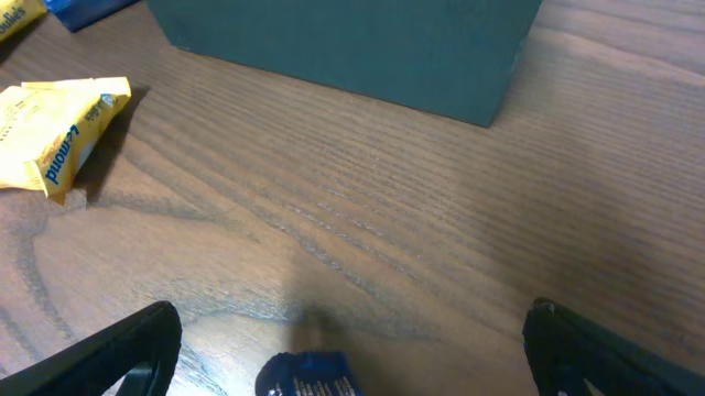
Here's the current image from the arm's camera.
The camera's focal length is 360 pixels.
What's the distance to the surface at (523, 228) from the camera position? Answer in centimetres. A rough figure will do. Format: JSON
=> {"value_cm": 16}
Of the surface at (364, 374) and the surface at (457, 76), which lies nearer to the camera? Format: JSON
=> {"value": "surface at (364, 374)"}
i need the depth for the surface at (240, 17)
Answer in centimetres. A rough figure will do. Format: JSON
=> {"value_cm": 18}
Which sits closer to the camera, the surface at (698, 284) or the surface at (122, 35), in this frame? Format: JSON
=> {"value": "surface at (698, 284)"}
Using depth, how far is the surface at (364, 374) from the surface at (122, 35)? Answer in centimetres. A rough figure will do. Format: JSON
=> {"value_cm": 26}
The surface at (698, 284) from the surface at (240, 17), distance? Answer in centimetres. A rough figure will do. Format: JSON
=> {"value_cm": 23}
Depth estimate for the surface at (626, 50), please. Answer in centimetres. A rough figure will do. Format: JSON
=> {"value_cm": 21}
